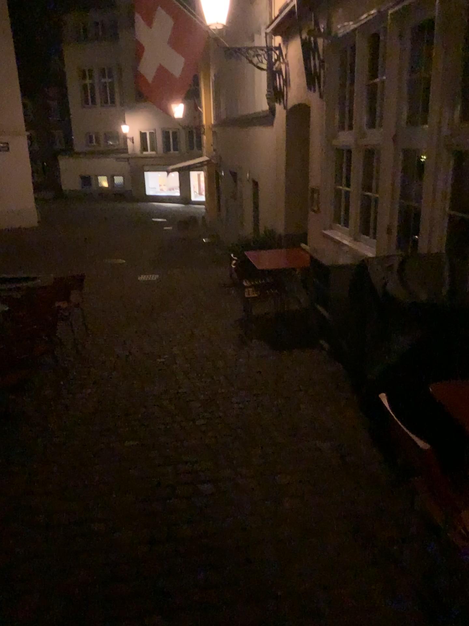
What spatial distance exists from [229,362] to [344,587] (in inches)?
114

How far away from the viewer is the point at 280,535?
2.34 m

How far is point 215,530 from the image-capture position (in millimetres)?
2410

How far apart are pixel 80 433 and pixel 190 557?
156 cm

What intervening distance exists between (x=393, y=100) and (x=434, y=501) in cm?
347

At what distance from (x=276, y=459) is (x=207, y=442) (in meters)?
0.50

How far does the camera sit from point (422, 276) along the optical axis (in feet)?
9.73

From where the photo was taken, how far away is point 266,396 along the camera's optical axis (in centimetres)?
400

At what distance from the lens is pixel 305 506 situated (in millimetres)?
2543

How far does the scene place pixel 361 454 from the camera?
3.03 meters

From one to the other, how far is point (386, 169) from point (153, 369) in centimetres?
269

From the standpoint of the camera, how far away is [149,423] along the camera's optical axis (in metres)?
3.64

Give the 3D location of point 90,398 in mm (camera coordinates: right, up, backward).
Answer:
(-1136, -733, -4121)

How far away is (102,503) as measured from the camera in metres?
2.68

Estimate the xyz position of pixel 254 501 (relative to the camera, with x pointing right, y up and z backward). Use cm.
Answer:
(10, -99, -263)

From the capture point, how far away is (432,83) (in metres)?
3.53

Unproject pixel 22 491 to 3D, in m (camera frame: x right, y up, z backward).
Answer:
(-1.14, -1.00, -2.80)
